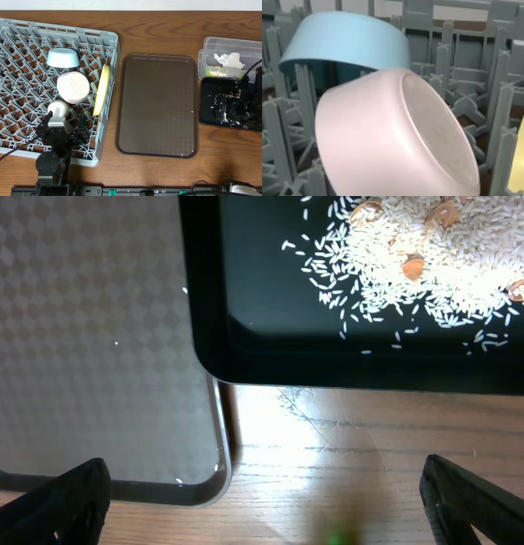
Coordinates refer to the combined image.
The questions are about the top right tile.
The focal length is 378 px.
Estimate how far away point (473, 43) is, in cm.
41.5
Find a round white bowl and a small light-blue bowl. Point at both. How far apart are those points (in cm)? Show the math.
Round white bowl: at (394, 159), depth ≈ 17.6 cm
Small light-blue bowl: at (345, 43), depth ≈ 26.0 cm
Difference in the image plane ≈ 7.4 cm
Depth difference = 26.0 − 17.6 = 8.4 cm
Total distance = √(difference in the image plane² + depth difference²) = √(7.4² + 8.4²) = 11.2 cm
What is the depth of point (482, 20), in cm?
41.2
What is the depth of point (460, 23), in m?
0.421
